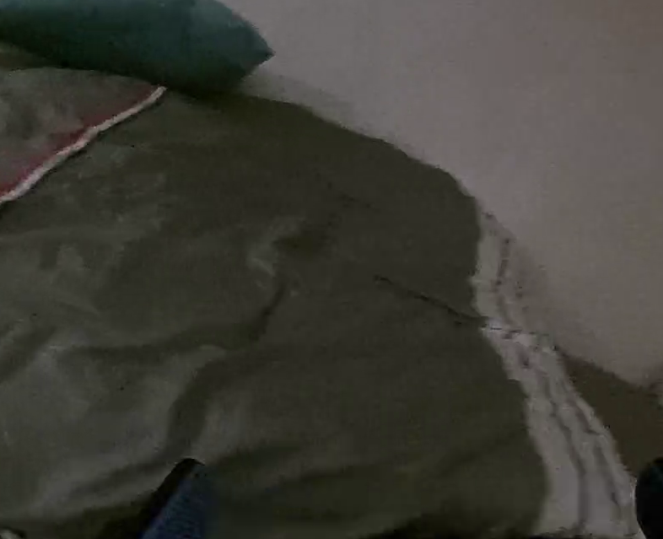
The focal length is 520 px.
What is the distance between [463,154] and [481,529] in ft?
2.582

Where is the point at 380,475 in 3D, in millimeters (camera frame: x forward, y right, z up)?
(332, 30, -139)

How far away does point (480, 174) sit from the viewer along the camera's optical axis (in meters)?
1.001

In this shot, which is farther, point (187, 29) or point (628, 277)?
point (628, 277)

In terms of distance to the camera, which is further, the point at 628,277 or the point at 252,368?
the point at 628,277

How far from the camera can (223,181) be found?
0.540m

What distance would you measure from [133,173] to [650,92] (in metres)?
0.998

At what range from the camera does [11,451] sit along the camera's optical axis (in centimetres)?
25.5

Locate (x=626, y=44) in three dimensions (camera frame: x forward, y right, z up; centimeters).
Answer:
(87.4, 57.8, 48.6)

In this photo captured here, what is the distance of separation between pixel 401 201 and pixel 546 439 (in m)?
0.458

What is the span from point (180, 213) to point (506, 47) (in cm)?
75.8

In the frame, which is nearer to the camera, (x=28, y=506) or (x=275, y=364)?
(x=28, y=506)

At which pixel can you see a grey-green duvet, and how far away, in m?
(140, 313), 0.340 m

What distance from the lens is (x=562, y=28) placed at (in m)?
0.881

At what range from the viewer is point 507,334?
1.978ft

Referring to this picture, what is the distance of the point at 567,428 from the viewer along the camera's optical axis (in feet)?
1.532

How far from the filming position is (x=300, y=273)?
1.590ft

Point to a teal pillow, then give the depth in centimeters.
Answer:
(123, 26), 55.8 centimeters

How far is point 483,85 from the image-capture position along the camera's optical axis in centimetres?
94.0
